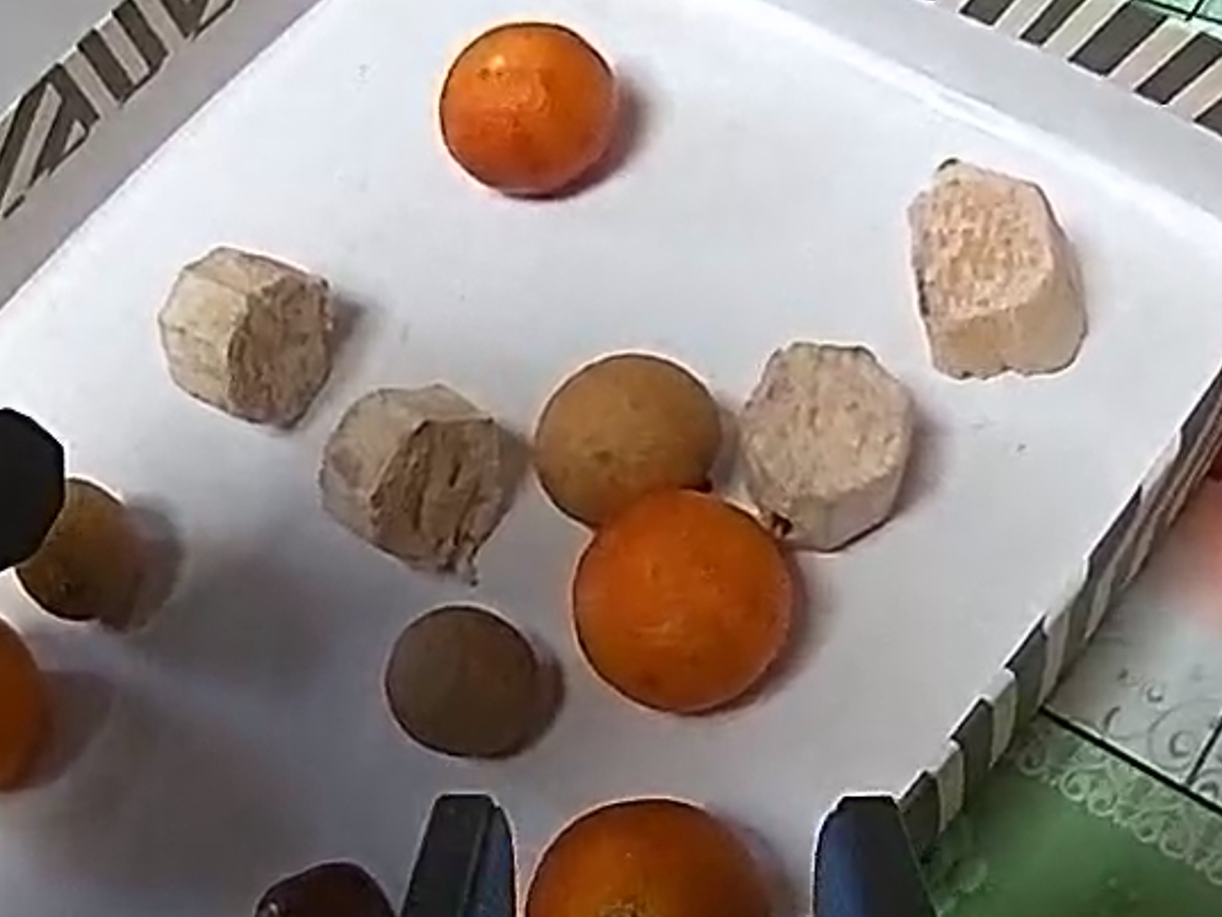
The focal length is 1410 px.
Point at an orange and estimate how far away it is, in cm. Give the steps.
Location: (686, 592)
Edges: (605, 523), (761, 679)
Span in the image = sqrt((761 - 605)^2 + (679 - 523)^2) = 221 px
True span ≈ 3.1 cm
Depth = focal length * true span / span in the image = 1410 * 3.1 / 221 = 19.8 cm
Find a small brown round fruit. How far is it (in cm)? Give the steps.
Location: (469, 683)
Edges: (398, 639), (540, 734)
Span in the image = sqrt((540 - 398)^2 + (734 - 639)^2) = 171 px
True span ≈ 2.5 cm
Depth = focal length * true span / span in the image = 1410 * 2.5 / 171 = 20.6 cm
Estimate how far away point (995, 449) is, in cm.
21.4
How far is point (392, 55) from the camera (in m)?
0.292
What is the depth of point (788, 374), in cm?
20.6
